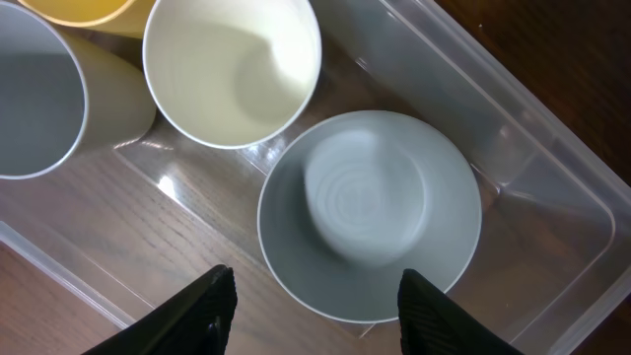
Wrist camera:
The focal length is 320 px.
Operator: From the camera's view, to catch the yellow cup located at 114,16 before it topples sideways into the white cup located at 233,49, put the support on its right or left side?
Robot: right
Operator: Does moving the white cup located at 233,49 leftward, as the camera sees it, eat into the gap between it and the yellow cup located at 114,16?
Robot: yes
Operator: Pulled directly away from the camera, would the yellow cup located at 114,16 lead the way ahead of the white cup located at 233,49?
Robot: no
